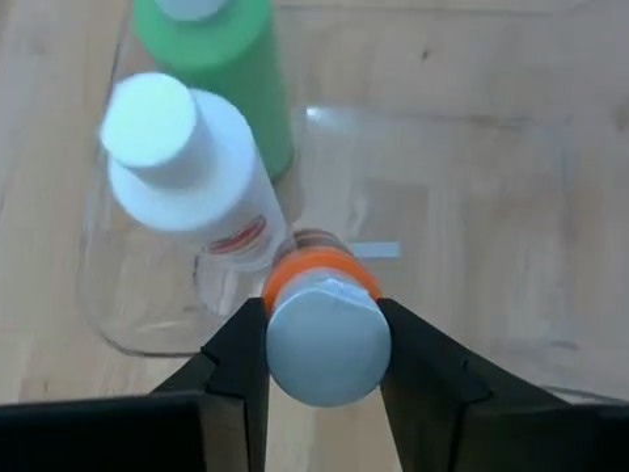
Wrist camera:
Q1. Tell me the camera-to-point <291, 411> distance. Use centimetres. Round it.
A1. 25 centimeters

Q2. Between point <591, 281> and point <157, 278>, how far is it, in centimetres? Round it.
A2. 26 centimeters

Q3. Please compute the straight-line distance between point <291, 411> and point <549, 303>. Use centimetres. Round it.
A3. 17 centimeters

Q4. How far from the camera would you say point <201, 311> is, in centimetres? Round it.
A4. 26 centimeters

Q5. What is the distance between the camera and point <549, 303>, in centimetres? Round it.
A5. 26 centimeters

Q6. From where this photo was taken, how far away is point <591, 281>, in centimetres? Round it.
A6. 26 centimeters

